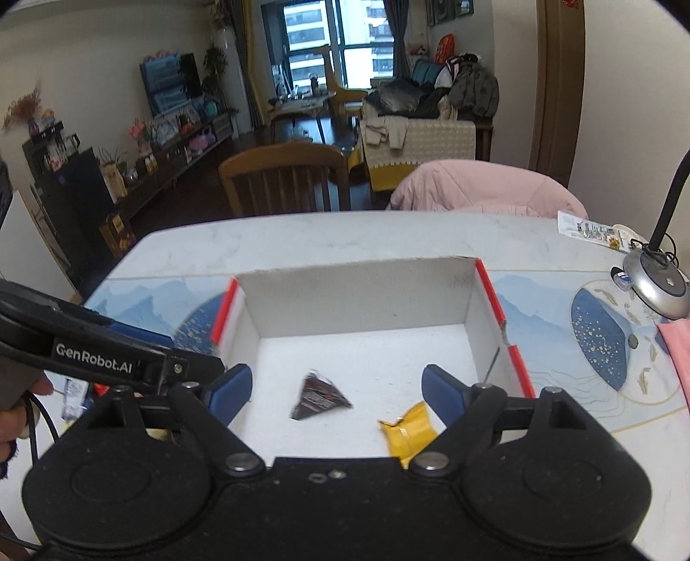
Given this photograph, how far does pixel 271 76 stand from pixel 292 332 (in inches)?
193.55

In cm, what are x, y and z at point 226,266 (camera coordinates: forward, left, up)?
(55.8, 20.4, 5.3)

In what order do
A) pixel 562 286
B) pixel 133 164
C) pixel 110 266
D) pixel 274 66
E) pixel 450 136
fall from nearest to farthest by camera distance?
pixel 562 286 < pixel 450 136 < pixel 110 266 < pixel 133 164 < pixel 274 66

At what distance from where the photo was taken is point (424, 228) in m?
0.57

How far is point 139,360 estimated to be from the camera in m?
0.12

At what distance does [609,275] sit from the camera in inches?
16.55

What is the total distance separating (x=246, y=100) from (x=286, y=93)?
61.2cm

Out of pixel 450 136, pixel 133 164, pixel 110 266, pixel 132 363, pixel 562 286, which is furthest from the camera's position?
pixel 133 164

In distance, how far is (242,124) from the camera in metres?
4.12

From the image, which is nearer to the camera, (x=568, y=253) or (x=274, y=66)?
(x=568, y=253)

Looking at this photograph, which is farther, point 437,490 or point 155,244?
point 155,244

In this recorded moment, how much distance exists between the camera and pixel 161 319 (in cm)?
47.5

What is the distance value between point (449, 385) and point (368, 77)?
5.00 m

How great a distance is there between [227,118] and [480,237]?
4.43 m

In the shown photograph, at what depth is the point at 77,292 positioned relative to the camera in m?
1.76

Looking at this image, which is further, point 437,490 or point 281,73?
point 281,73

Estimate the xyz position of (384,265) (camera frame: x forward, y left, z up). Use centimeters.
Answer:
(34.4, -5.0, 3.2)

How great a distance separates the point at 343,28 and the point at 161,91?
105.07 inches

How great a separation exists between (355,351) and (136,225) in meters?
2.83

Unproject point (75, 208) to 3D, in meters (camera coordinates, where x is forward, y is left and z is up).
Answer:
(1.679, 1.906, 0.626)

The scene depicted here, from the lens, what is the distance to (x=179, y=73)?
2934 mm

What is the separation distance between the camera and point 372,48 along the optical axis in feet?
11.81

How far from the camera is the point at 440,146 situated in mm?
1718
